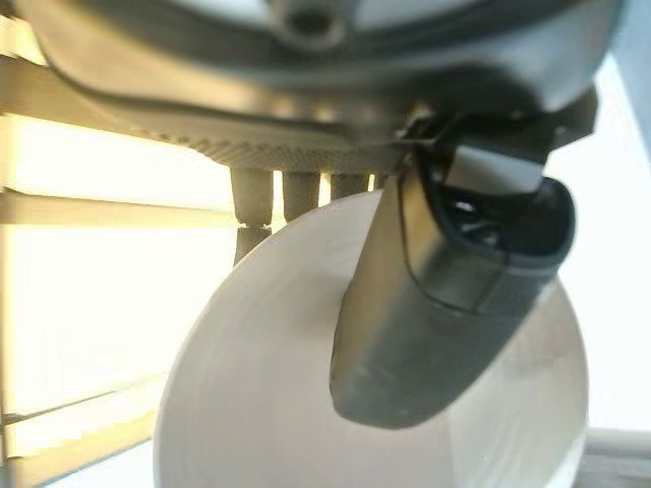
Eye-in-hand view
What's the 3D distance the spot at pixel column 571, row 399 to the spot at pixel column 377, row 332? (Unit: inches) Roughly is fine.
4 in
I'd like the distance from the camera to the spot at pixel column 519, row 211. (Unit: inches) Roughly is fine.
2 in
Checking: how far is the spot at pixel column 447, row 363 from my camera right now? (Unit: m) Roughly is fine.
0.08 m
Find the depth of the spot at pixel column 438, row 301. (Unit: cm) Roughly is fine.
6 cm
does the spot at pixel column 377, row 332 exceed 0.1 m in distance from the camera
no
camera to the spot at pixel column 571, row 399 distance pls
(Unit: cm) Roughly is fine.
13 cm
